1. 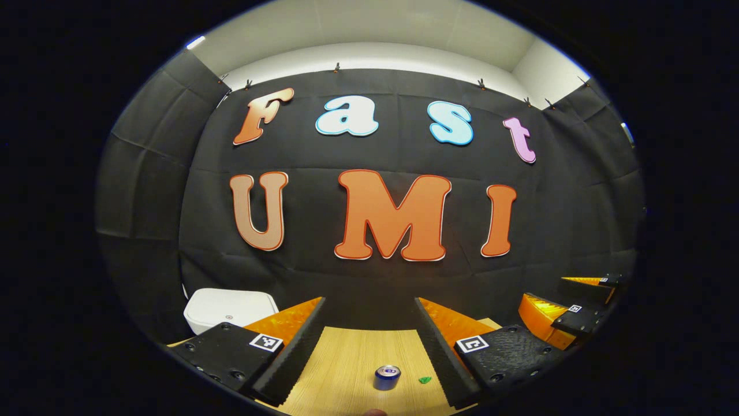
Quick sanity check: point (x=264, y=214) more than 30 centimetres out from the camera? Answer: Yes.
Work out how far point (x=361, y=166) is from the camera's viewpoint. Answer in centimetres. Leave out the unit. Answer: 61.0
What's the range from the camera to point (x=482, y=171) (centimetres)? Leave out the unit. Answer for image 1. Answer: 57.7
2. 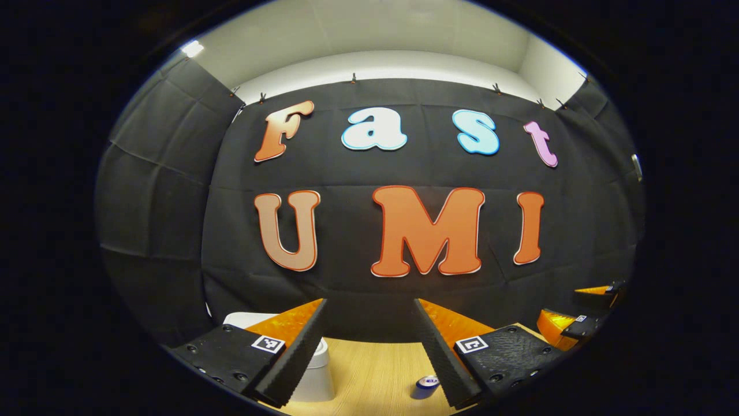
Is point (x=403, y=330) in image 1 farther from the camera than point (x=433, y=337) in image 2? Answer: Yes.
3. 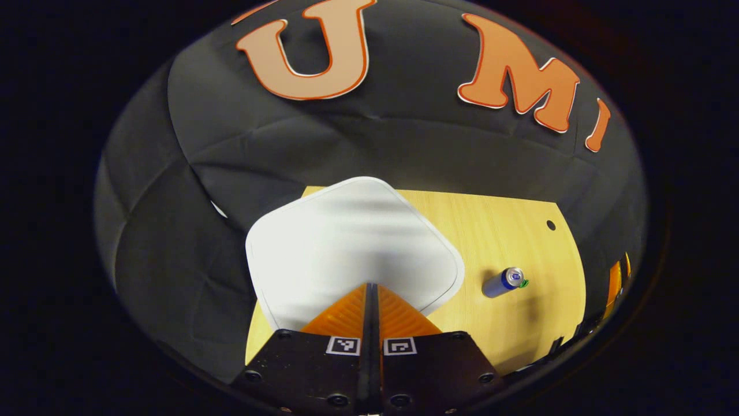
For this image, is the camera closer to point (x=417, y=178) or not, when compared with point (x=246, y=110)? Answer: No.
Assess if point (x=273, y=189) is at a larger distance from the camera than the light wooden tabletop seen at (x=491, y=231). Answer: Yes.
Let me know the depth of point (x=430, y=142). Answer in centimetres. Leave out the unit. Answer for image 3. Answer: 42.4
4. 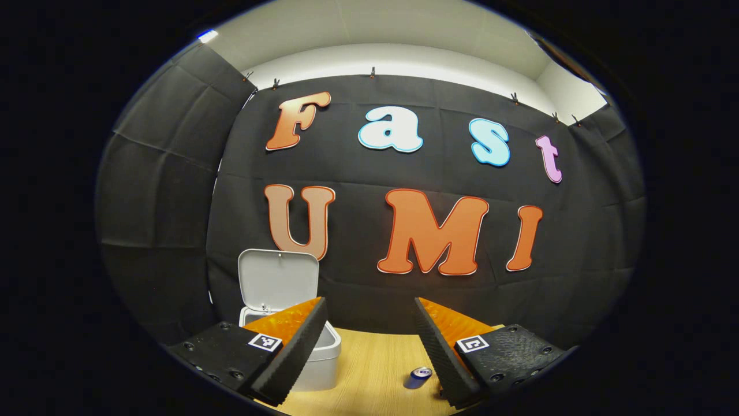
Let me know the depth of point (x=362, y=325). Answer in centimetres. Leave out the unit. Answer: 65.7
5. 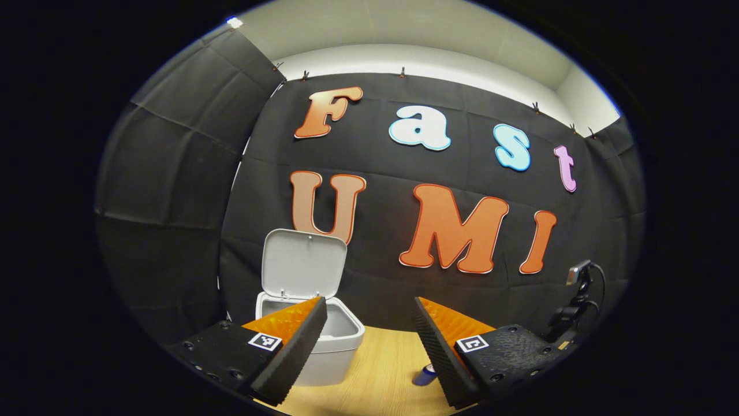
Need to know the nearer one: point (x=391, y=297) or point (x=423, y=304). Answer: point (x=423, y=304)
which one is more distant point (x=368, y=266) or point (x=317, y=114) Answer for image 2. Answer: point (x=317, y=114)
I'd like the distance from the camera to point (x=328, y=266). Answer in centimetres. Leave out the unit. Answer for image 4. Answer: 66.0
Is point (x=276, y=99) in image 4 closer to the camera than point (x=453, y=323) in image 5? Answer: No.
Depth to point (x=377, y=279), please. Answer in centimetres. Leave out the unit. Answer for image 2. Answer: 57.7
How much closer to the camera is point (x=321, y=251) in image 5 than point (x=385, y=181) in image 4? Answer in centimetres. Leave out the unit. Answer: 19.6
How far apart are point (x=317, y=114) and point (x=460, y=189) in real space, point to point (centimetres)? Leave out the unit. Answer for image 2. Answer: 69.7
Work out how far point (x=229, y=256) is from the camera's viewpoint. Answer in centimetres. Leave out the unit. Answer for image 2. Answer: 61.1
